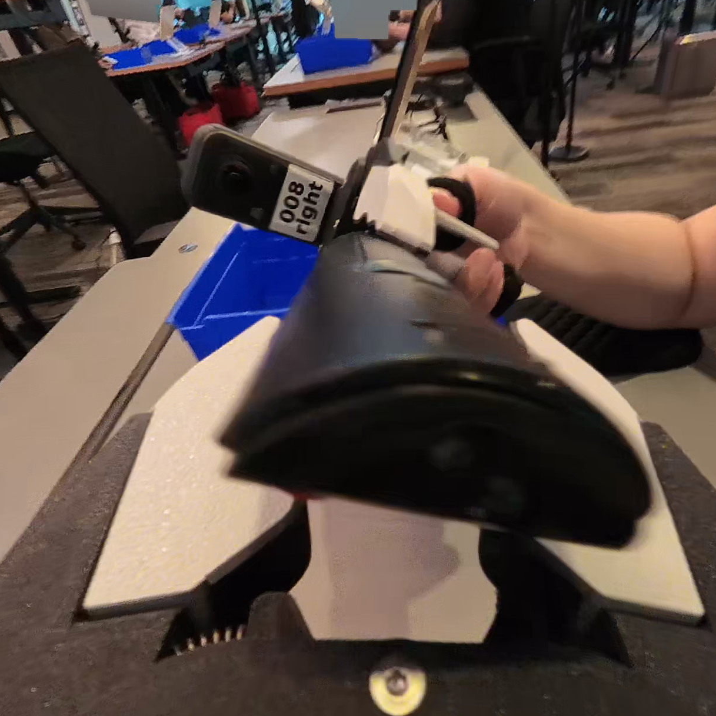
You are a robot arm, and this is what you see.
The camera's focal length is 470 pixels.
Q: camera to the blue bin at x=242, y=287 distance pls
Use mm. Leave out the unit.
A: 567
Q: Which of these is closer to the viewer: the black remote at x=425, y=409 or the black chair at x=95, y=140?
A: black remote
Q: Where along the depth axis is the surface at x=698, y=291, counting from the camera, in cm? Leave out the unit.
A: 37.1
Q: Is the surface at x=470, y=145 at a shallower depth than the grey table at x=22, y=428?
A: no
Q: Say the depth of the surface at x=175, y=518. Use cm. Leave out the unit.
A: 7.4
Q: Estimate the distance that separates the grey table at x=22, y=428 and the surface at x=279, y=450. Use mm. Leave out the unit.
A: 560
